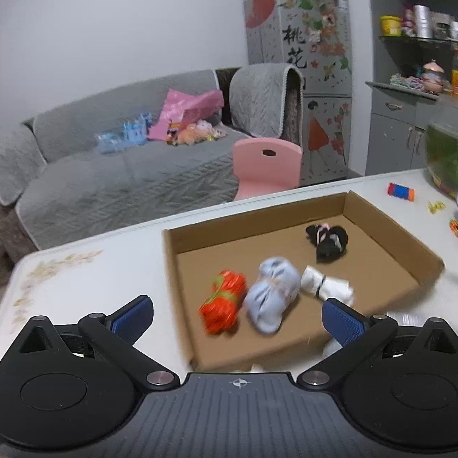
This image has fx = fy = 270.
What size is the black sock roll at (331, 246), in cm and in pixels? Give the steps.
Actual size ≈ 5.6 cm
Endpoints: (322, 224), (337, 260)
Size in pixels = sqrt((337 - 322)^2 + (260 - 224)^2) = 39 px
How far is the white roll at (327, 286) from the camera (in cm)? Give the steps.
Actual size ≈ 2.9 cm
Endpoints: (322, 300), (332, 277)
Size in pixels = sqrt((332 - 322)^2 + (300 - 277)^2) = 25 px
Depth = focal length * actual size / size in pixels = 270 * 2.9 / 25 = 31.3 cm
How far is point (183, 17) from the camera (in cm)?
114.1
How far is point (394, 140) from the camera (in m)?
1.14
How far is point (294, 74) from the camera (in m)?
0.93
